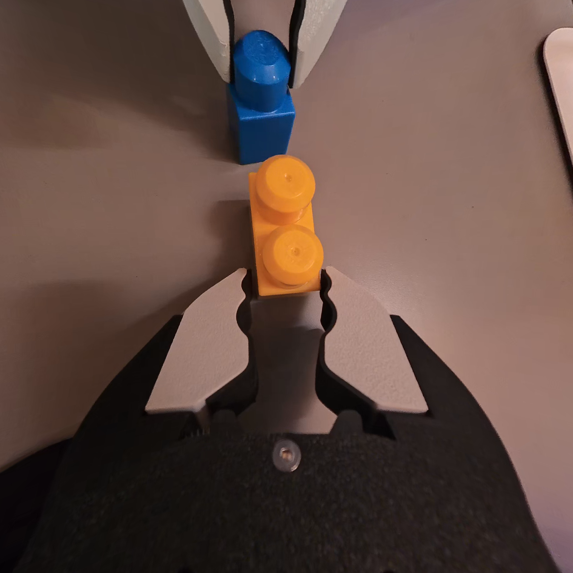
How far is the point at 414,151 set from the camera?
0.181m

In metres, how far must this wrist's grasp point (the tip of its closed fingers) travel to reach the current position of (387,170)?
0.111

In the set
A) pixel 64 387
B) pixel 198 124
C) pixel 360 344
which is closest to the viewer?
pixel 360 344

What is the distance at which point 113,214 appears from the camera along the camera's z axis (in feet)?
0.480

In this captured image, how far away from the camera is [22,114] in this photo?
145mm

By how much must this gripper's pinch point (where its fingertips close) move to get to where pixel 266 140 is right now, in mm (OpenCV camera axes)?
(-12, -79, 1)

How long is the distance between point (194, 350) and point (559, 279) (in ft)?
0.876

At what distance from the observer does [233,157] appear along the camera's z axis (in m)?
0.161

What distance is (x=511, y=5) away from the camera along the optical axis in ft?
0.687

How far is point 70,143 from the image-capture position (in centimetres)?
14.7

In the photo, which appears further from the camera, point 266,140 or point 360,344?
point 266,140

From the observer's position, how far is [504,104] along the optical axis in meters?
0.197

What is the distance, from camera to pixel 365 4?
188mm

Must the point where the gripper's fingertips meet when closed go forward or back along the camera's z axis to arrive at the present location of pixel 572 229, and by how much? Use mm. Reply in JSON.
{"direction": "forward", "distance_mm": 49}

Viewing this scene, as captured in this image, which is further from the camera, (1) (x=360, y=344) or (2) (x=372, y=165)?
(2) (x=372, y=165)

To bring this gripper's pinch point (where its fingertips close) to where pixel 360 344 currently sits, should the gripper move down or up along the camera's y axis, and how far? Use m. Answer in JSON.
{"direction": "down", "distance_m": 0.028}

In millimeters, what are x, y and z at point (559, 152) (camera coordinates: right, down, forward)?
(227, -111, 200)

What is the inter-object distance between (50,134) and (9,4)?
90 mm

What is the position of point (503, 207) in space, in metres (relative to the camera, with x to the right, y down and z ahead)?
(0.169, -0.062, 0.187)

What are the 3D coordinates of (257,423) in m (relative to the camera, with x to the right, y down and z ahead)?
(-0.017, 0.083, 0.145)

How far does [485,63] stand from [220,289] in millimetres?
284

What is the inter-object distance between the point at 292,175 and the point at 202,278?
0.084m

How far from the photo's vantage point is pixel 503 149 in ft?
0.631

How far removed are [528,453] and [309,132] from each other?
273mm

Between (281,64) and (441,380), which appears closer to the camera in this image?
(441,380)

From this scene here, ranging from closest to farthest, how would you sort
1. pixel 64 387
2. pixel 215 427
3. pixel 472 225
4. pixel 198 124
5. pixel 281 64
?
pixel 215 427, pixel 281 64, pixel 64 387, pixel 198 124, pixel 472 225

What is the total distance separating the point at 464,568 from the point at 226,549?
0.121 feet
